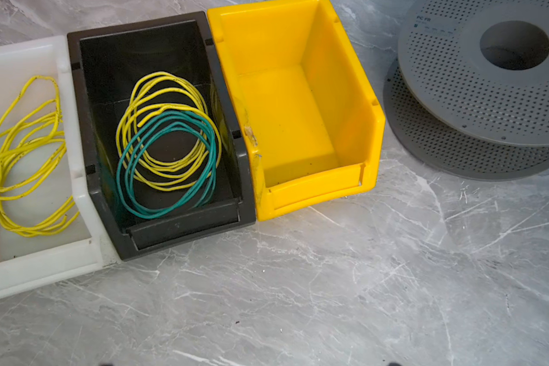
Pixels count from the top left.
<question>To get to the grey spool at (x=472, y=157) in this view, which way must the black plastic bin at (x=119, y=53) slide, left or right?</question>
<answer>Right.</answer>
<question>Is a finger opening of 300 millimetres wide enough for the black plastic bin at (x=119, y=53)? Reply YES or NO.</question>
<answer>YES.</answer>
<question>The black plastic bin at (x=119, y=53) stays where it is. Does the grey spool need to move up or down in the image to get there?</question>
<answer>Up.</answer>
